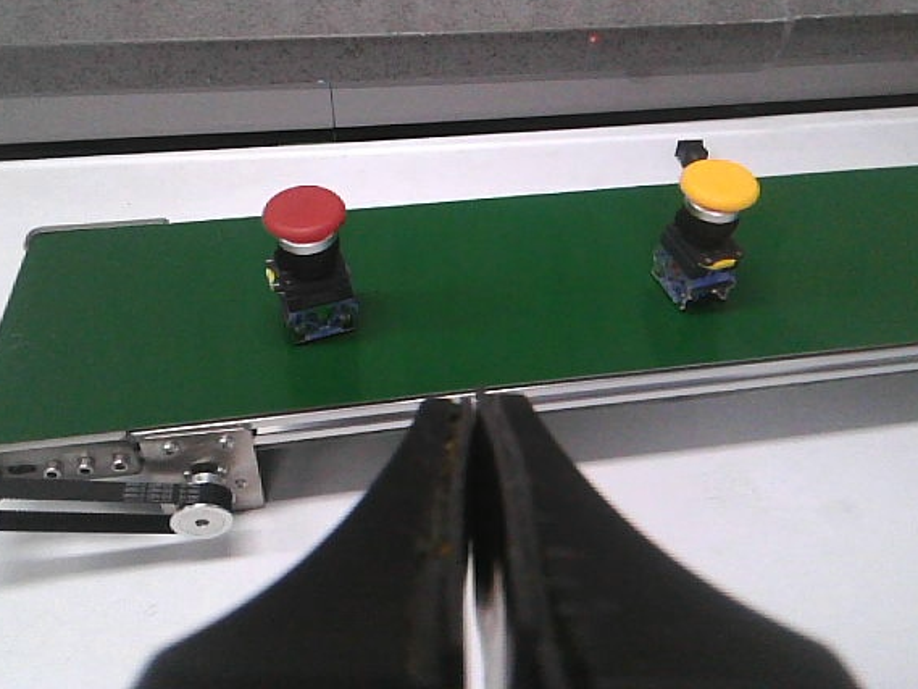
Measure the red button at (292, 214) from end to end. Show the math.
True span ≈ 3.6 cm
Opposite edges: (263, 214), (344, 214)
Span in pixels = 344 − 263 = 81 px
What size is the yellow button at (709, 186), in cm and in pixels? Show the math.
True span ≈ 3.6 cm
Opposite edges: (681, 186), (759, 186)
Span in pixels = 759 − 681 = 78 px
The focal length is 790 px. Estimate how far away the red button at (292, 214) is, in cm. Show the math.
Depth = focal length × true span ÷ span in pixels = 790 × 3.6 ÷ 81 = 35.1 cm
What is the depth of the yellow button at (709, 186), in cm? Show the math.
Depth = focal length × true span ÷ span in pixels = 790 × 3.6 ÷ 78 = 36.5 cm
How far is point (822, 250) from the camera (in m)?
0.464
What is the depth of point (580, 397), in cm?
39.4
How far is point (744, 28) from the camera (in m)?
0.631
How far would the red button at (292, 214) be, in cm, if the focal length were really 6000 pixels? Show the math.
Depth = focal length × true span ÷ span in pixels = 6000 × 3.6 ÷ 81 = 266.7 cm
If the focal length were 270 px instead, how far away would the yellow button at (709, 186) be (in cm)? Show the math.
Depth = focal length × true span ÷ span in pixels = 270 × 3.6 ÷ 78 = 12.5 cm
